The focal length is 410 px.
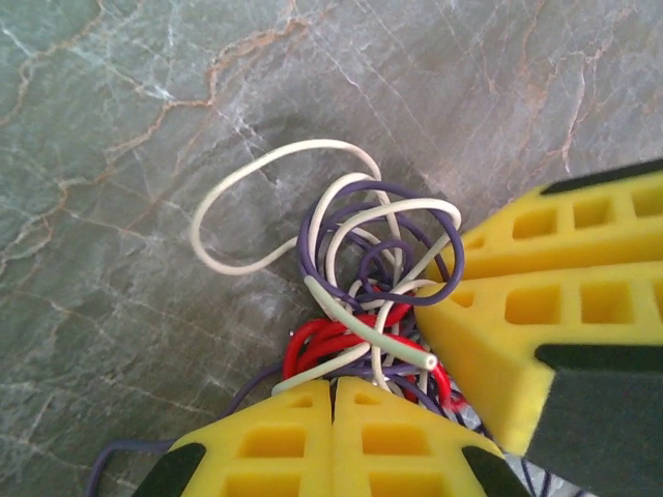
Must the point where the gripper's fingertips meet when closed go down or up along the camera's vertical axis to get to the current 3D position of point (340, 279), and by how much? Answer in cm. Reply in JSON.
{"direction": "up", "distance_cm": 2.7}

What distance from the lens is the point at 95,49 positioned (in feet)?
0.247

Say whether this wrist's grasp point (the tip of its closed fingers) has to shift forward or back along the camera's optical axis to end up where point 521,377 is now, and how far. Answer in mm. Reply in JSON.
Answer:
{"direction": "back", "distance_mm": 22}

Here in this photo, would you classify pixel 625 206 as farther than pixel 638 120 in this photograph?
No

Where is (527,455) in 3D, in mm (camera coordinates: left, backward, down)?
(-43, -86, 44)

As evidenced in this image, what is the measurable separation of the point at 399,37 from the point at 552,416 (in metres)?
0.098

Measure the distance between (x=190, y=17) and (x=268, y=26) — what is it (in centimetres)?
1.8

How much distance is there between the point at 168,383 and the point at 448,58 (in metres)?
0.116

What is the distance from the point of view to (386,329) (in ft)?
0.343

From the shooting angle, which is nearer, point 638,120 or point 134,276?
point 134,276

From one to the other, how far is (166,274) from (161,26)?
0.165 feet

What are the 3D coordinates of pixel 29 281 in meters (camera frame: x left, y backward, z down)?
(0.054, -0.074, 0.006)

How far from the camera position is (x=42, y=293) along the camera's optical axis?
75mm

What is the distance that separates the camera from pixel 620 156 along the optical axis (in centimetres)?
17.8

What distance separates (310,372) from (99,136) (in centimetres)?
6.5

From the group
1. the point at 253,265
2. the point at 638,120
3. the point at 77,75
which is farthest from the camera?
the point at 638,120

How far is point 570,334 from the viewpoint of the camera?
0.232 ft

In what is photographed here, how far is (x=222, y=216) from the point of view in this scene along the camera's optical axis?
9.1 centimetres

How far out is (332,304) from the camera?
87mm

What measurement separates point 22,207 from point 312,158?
0.060 meters

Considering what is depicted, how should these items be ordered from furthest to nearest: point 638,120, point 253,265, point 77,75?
point 638,120 > point 253,265 > point 77,75

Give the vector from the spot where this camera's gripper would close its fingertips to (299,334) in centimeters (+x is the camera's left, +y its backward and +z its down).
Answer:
(0.8, -0.7, -1.4)

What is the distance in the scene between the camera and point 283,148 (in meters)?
0.095

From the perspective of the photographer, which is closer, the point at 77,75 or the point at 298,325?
the point at 77,75

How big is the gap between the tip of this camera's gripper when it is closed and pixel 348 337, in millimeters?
15

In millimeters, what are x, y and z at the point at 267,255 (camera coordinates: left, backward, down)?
(14, -97, 1)

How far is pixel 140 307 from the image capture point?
3.31 inches
